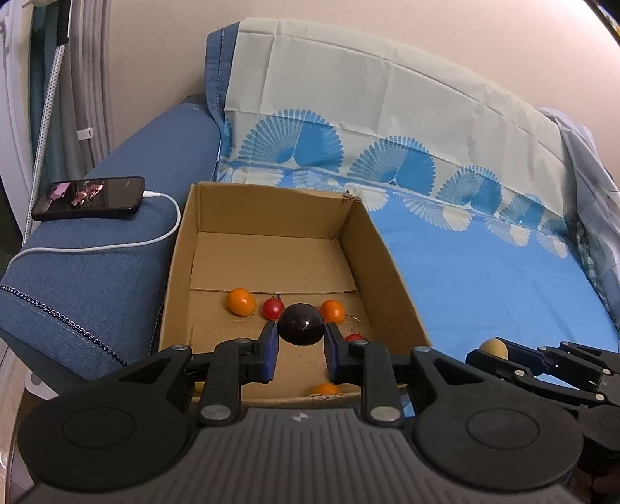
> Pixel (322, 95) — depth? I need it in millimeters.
~641mm
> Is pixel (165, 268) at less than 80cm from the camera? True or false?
true
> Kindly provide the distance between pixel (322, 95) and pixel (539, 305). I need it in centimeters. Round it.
~79cm
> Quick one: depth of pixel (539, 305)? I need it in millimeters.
~564mm
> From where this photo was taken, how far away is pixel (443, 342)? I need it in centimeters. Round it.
~45cm
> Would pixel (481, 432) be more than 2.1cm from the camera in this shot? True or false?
true
